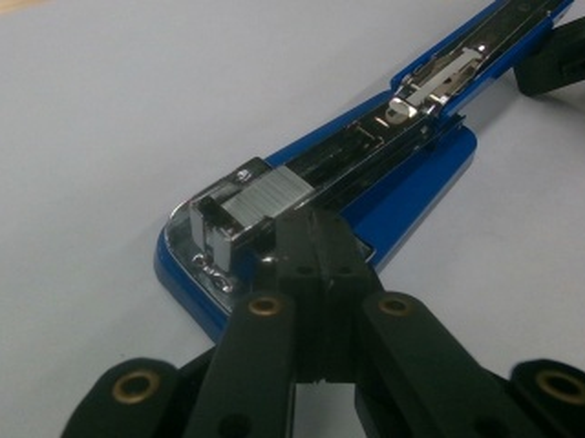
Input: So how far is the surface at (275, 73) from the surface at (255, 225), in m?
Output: 0.129
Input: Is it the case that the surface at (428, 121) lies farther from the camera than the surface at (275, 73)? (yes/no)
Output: no
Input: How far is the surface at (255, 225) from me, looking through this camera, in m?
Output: 0.092
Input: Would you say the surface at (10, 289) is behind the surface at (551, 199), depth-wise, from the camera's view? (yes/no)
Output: no
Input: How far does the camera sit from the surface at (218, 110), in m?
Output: 0.176
